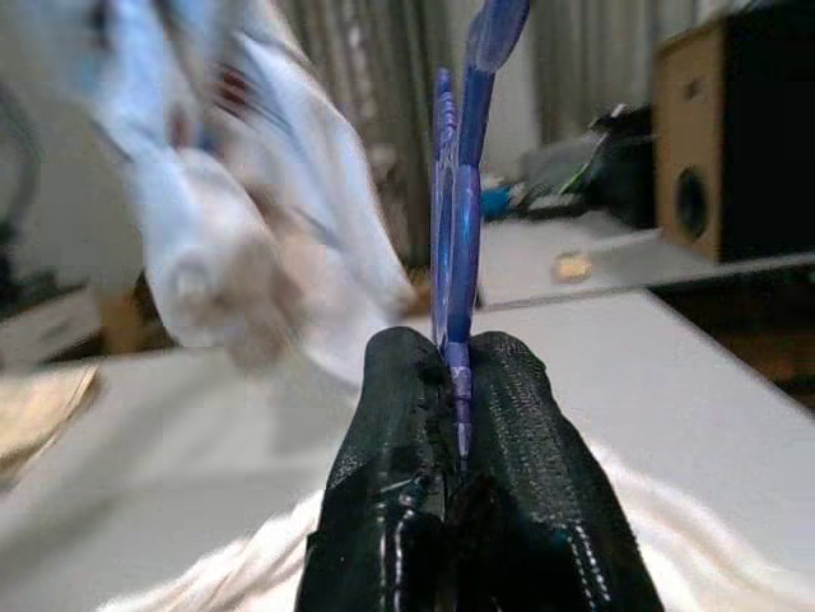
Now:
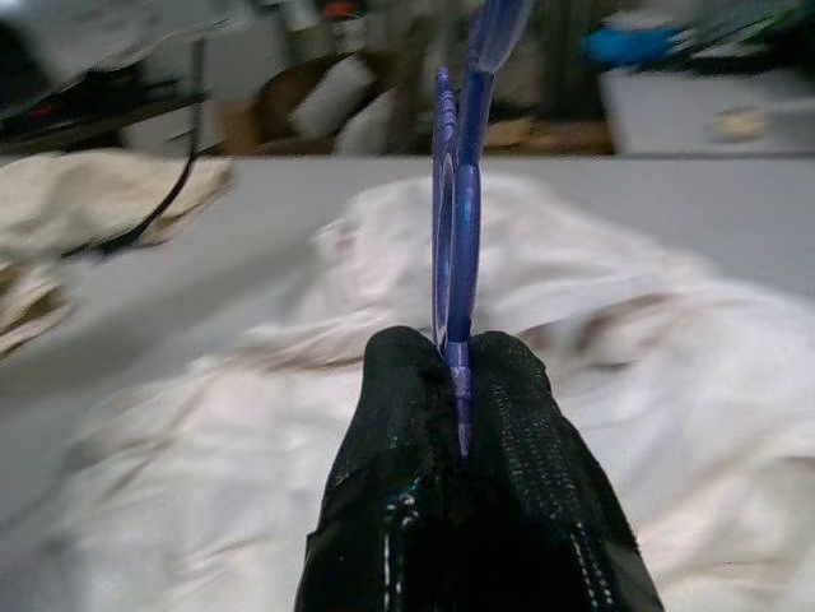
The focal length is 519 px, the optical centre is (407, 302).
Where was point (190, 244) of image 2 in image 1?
[46, 480]
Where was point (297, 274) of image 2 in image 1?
[170, 499]
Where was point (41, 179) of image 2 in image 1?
out of view
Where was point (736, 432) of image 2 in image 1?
out of view
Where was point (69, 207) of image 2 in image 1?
out of view
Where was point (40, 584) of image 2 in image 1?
out of view
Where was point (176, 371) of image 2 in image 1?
out of view
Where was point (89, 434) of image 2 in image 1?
out of view
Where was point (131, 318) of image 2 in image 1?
out of view
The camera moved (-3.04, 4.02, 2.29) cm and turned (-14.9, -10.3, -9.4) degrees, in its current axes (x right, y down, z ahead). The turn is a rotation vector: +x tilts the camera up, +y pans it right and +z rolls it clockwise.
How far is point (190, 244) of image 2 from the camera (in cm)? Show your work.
Same point in image 1: (46, 480)
Lens distortion: small
With the camera's turn undone = (46, 480) rotated by (14.9, 10.3, 9.4) degrees = (170, 284)
Parallax in y = 284 - 244 = 40 px
Pixels from centre = 284 - 302 = -18 px
Depth = (focal length × move down - pixels from centre × move ahead) / parallax = (519 × 4.02 - (-18) × 2.29) / 40 = (2086.38 - (-41.22)) / 40 = 2127.6 / 40 = 53.2 cm
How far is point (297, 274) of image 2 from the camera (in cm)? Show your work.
Same point in image 1: (170, 499)
Lens distortion: small
With the camera's turn undone = (170, 499) rotated by (14.9, 10.3, 9.4) degrees = (269, 320)
Parallax in y = 320 - 274 = 46 px
Pixels from centre = 320 - 302 = 18 px
Depth = (focal length × move down - pixels from centre × move ahead) / parallax = (519 × 4.02 - 18 × 2.29) / 46 = (2086.38 - 41.22) / 46 = 2045.16 / 46 = 44.5 cm
